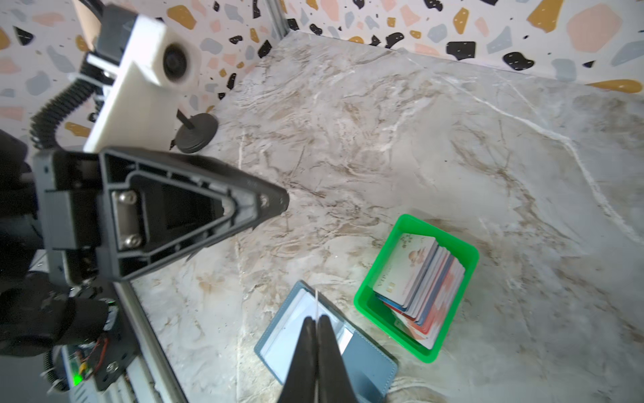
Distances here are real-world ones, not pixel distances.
- How distant is point (525, 126) from point (457, 231)?
- Around 8.1 inches
- How far away from the viewer does point (457, 231) sit?
- Around 12.3 inches
- Estimate how far from the lens point (380, 260) is.
- Around 11.3 inches
- nearer the camera? point (96, 87) or point (525, 126)
- Point (96, 87)
- camera to point (363, 228) distance pls
- Around 13.8 inches
- Depth to point (339, 150), please.
- Around 17.0 inches
- At what distance from the camera does point (218, 317) appear?
- Around 13.7 inches
